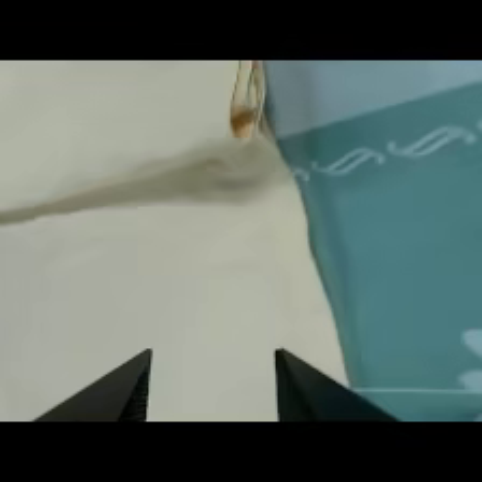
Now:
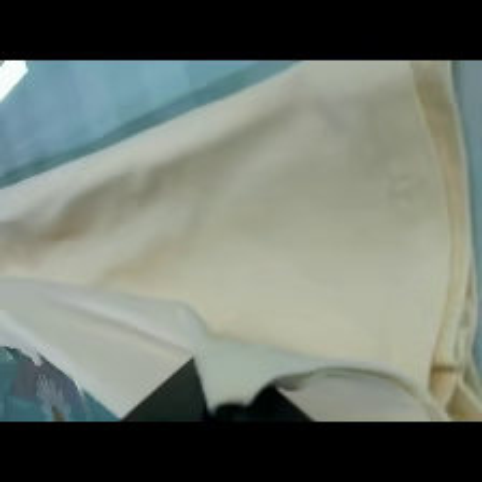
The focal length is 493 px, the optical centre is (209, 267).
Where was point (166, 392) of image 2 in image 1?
on the gripper
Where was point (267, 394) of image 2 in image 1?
on the gripper
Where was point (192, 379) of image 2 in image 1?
on the gripper
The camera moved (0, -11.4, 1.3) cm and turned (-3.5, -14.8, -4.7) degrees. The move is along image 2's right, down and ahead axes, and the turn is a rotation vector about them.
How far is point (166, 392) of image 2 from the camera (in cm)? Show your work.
In image 1: it moves with the camera, so can't triangulate
Depth by eye ≈ 14.9 cm
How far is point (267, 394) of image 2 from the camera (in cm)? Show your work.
In image 1: it moves with the camera, so can't triangulate
Depth by eye ≈ 14.8 cm
